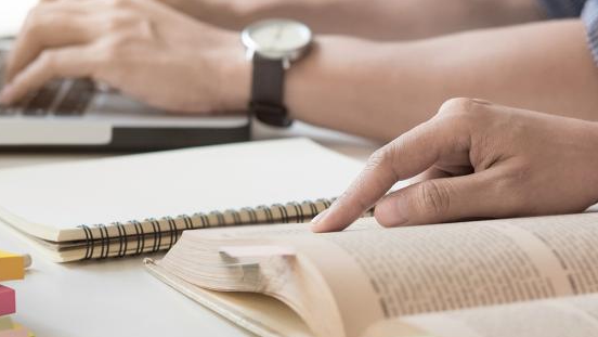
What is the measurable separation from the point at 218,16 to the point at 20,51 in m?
0.21

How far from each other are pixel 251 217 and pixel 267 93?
0.26 metres

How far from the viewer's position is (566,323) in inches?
19.0

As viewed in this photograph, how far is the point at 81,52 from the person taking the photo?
40.2 inches

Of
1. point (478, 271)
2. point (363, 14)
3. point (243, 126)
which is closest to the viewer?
point (478, 271)

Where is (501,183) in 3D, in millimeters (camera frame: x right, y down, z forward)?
(114, 9, 697)

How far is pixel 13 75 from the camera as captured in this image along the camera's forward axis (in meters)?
1.07

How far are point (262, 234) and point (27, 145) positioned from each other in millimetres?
409

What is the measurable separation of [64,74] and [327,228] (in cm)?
43

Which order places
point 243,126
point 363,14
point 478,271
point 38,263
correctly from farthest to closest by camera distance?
point 363,14, point 243,126, point 38,263, point 478,271

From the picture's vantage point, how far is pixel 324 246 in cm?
57

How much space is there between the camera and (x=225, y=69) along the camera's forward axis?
996 millimetres

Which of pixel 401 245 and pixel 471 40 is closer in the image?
pixel 401 245

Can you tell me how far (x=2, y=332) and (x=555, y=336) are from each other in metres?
0.26

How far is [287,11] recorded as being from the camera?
3.96 ft

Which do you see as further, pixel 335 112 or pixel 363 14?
pixel 363 14

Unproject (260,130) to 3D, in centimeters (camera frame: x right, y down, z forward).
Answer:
(-3, -3, 102)

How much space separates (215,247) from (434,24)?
72 centimetres

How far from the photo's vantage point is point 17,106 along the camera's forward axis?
103 cm

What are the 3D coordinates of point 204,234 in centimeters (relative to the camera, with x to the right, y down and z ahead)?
(-5, 3, 65)

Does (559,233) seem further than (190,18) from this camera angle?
No

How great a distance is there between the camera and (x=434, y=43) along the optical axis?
1013mm

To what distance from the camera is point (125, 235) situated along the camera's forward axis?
720 mm
